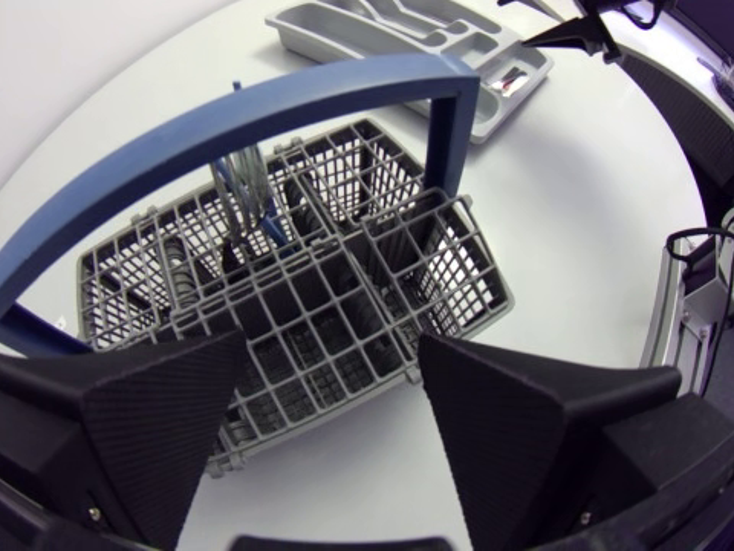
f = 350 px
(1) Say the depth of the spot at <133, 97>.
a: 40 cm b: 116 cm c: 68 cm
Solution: a
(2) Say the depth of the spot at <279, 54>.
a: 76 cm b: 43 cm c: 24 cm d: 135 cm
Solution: b
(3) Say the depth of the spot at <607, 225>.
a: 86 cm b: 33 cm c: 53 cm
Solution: b
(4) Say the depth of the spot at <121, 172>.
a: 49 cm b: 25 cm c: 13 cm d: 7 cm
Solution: d
